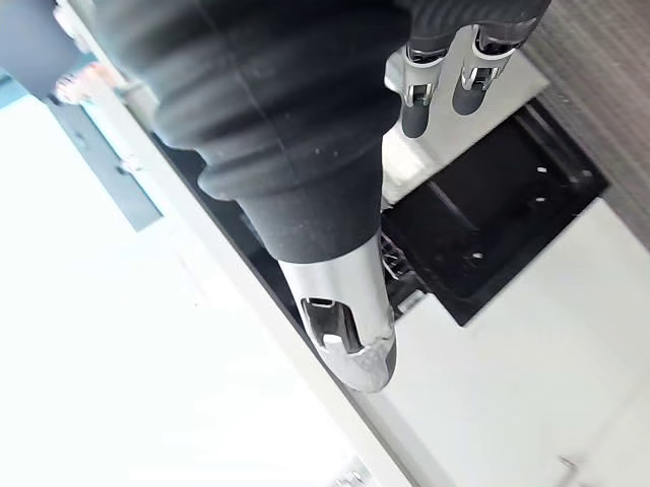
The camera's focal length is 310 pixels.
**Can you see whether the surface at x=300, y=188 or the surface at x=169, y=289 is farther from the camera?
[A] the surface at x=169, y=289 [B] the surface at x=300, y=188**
A

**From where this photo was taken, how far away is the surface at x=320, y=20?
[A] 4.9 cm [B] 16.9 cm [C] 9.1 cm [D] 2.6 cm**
A

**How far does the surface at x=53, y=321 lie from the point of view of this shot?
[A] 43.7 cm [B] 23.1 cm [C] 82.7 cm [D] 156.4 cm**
C

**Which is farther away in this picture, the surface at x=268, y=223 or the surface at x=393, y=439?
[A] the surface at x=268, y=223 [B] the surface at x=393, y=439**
B

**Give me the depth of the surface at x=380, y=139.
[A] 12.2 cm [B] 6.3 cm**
B

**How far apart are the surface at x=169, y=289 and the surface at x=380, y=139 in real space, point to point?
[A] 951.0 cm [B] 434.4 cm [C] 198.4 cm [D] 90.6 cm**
D

